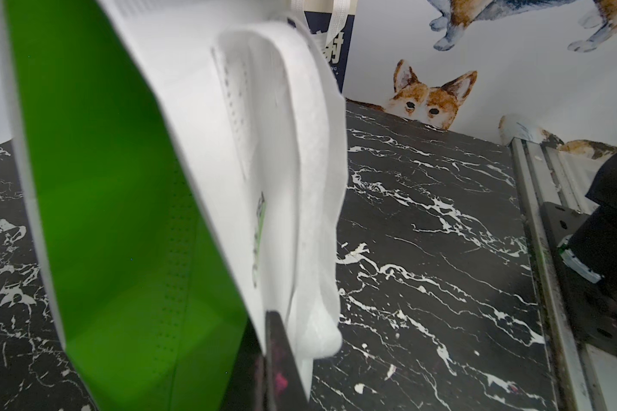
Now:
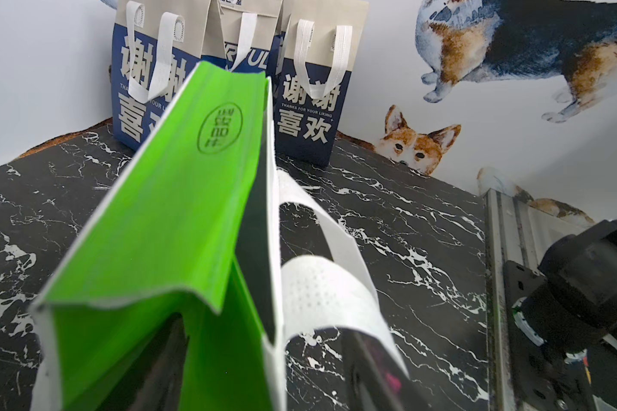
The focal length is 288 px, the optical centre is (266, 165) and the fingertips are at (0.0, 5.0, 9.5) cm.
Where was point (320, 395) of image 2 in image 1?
[348, 349]
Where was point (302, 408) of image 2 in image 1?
[329, 363]
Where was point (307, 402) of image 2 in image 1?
[335, 356]
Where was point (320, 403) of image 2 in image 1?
[350, 357]
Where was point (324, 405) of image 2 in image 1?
[354, 359]
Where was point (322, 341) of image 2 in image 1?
[345, 294]
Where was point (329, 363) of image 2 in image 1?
[356, 315]
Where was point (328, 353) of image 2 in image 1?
[354, 305]
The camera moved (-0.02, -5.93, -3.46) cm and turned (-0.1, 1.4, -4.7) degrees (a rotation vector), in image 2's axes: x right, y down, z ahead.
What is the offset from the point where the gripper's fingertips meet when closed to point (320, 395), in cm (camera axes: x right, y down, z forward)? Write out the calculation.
In image 1: (348, 349)
Lens distortion: small, but non-square pixels can throw off triangulation
Depth by eye ≈ 27.9 cm
Right of the camera ≈ 5.2 cm
Down from the camera ≈ 21.0 cm
From the fingertips = (right, down, depth) − fingertips = (5.2, 21.0, 27.9) − (0.0, 5.0, 9.5) = (5.2, 16.0, 18.4) cm
Between the fingers? no
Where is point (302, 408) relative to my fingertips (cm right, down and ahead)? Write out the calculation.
In image 1: (329, 363)
Lens distortion: small, but non-square pixels can throw off triangulation
Depth by eye ≈ 26.8 cm
Right of the camera ≈ 3.4 cm
Down from the camera ≈ 21.3 cm
From the fingertips = (right, down, depth) − fingertips = (3.4, 21.3, 26.8) − (0.0, 5.0, 9.5) = (3.4, 16.3, 17.3) cm
Between the fingers? no
